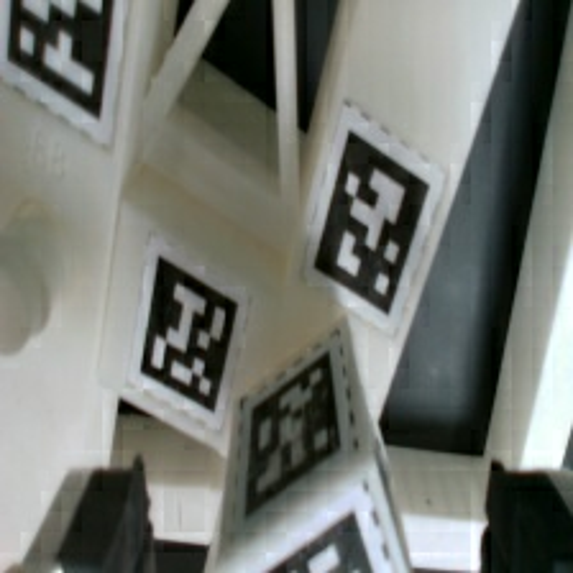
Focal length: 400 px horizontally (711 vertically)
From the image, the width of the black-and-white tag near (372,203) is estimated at 27 millimeters.
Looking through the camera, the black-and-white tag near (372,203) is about 96 millimeters away.
